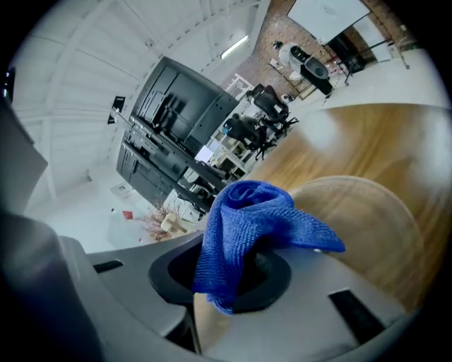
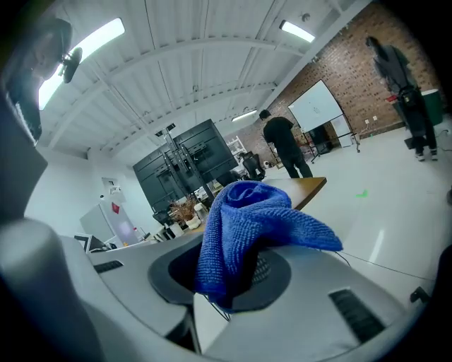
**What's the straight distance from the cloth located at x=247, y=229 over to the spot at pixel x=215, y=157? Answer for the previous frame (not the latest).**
About 256.5 centimetres.

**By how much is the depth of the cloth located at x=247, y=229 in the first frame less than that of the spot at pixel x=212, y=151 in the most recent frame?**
112.4 centimetres.

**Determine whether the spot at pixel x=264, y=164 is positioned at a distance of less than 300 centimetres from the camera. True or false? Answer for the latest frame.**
False.

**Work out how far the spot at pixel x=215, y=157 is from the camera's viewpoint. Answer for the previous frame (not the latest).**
About 256.1 centimetres.

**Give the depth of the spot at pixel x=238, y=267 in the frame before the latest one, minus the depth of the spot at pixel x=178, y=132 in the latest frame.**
-303.2 centimetres.

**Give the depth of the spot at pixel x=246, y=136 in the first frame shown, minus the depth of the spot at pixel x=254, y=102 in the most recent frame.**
-147.0 centimetres.

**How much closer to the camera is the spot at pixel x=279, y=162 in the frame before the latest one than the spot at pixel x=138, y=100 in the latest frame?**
105.3 centimetres.

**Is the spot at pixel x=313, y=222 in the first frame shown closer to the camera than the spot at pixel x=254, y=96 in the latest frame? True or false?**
True.

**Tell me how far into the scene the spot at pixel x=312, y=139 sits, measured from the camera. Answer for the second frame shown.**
About 252.5 centimetres.

